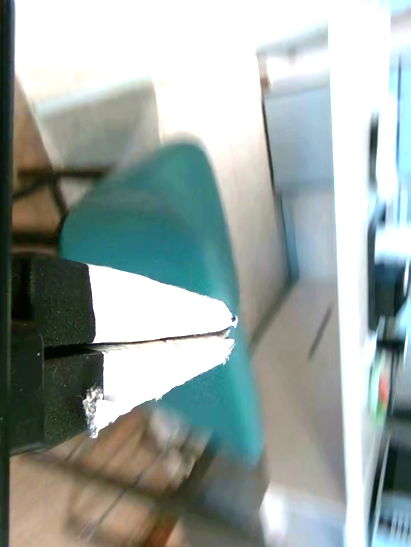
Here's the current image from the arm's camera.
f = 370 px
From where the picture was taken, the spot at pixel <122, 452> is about 4.7 feet away.
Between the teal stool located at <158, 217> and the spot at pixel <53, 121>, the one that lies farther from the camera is the spot at pixel <53, 121>.
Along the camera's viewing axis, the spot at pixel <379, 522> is 4.6 feet out.
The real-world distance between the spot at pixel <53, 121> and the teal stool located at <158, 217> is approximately 3.0 feet.
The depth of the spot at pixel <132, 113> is 4.7 feet.
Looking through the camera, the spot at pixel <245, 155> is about 7.4 feet away.
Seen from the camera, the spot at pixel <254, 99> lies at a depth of 7.7 feet.
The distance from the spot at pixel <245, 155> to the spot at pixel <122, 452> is 5.7 feet.
